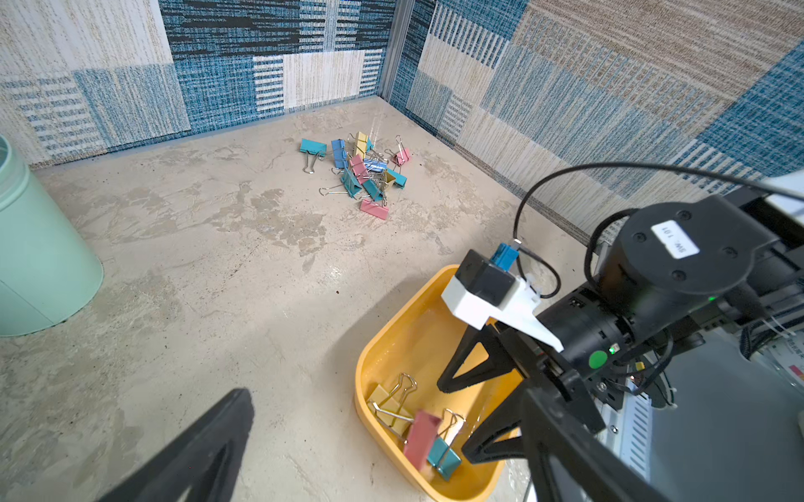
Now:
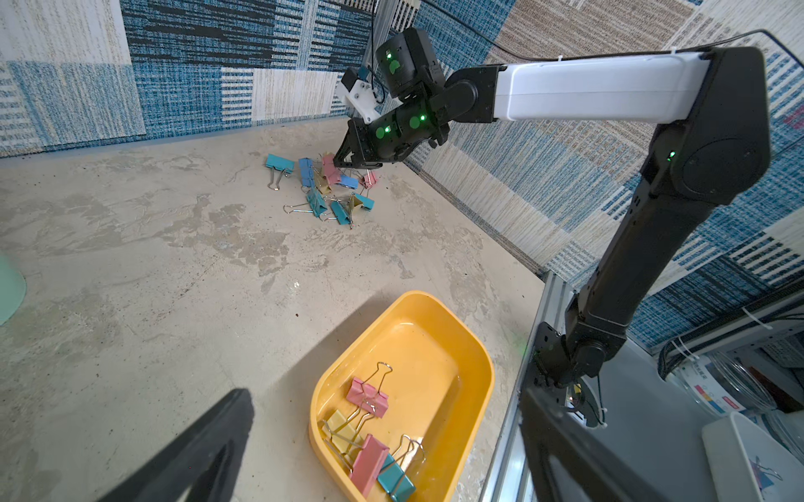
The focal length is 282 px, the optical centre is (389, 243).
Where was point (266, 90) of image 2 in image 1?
[296, 76]
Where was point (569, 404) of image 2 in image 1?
[630, 384]
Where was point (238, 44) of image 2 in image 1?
[266, 31]
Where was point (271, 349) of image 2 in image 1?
[315, 324]
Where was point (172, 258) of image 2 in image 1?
[221, 242]
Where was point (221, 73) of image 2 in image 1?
[253, 63]
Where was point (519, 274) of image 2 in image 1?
[567, 247]
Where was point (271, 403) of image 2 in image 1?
[319, 375]
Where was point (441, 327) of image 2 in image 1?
hidden
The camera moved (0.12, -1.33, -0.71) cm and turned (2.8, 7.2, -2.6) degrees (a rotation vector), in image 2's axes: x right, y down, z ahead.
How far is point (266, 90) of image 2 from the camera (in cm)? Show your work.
Same point in image 1: (296, 76)
Lens distortion: small, but non-square pixels can throw off triangulation
Depth by eye ≈ 63.5 cm
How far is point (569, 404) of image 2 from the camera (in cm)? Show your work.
Same point in image 1: (630, 384)
Lens distortion: small, but non-square pixels can throw off triangulation
Depth by eye ≈ 46.5 cm
